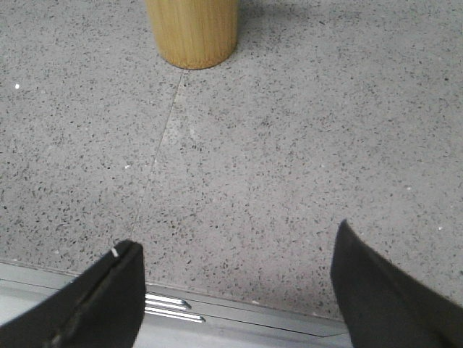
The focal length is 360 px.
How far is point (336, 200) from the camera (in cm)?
27.1
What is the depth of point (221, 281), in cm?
24.5
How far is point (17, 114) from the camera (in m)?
0.32
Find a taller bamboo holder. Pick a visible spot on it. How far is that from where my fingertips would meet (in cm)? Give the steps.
Where the fingertips would meet: pixel (238, 263), depth ~ 11.7 cm
Taller bamboo holder: pixel (195, 30), depth ~ 29.5 cm
Forward = object depth - fingertip depth = 29.5 - 11.7 = 17.8 cm
Right of the fingertips ~ -3.1 cm
Down from the fingertips ~ -14.3 cm
Total distance = sqrt(forward**2 + right**2 + down**2) = sqrt(17.8**2 + (-3.1)**2 + (-14.3)**2) = 23.0 cm
